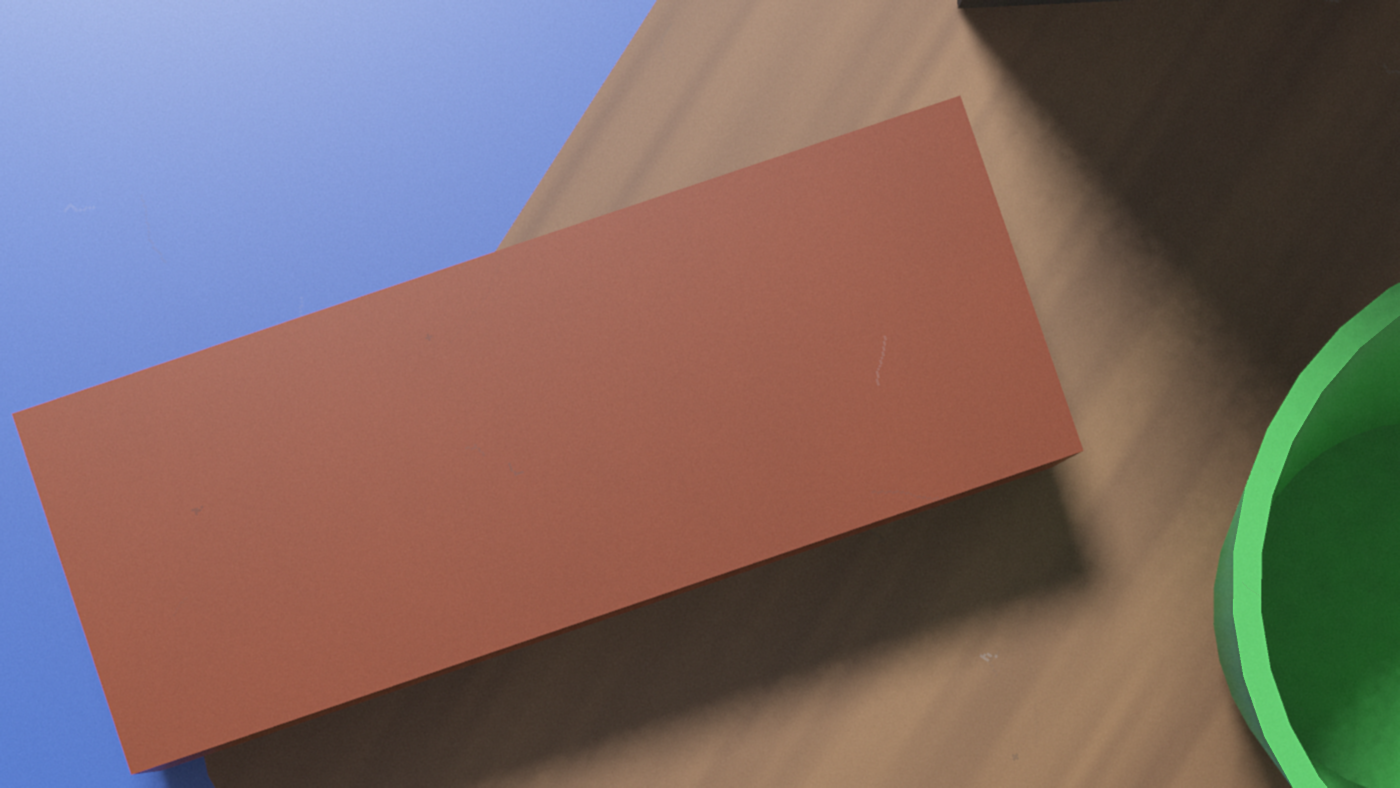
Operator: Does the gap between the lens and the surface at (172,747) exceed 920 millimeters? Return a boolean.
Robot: False
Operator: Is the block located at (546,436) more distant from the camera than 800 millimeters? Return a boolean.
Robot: False
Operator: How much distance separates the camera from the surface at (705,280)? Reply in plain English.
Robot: Roughly 523 millimeters from the viewpoint.
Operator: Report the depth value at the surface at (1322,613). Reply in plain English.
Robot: That's 553 millimeters.
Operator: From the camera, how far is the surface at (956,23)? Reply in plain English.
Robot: The surface at (956,23) sits about 562 millimeters away.
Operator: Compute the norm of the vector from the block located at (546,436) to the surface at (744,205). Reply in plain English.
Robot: About 37 millimeters, straight-line.
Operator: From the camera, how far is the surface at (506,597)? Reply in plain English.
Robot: Approximately 519 millimeters.
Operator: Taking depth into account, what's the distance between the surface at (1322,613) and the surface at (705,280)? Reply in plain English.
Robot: That's roughly 95 millimeters.
